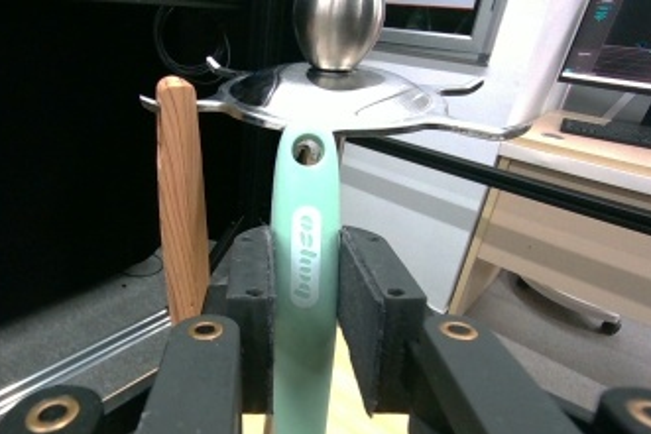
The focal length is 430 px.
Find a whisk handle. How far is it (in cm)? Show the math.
Position in the image: (179, 197)
Edge pixels: (157, 200), (202, 197)
Size in pixels = √((202 − 157)² + (200 − 197)²) = 45 px
Physical size ≈ 1.6 cm
Distance = focal length × physical size / size in pixels = 430 × 1.6 / 45 = 15.3 cm
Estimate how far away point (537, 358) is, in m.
1.467
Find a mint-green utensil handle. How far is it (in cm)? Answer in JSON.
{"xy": [305, 285], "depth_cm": 11.1}
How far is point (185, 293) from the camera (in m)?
0.167
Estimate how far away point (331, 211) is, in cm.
11.1
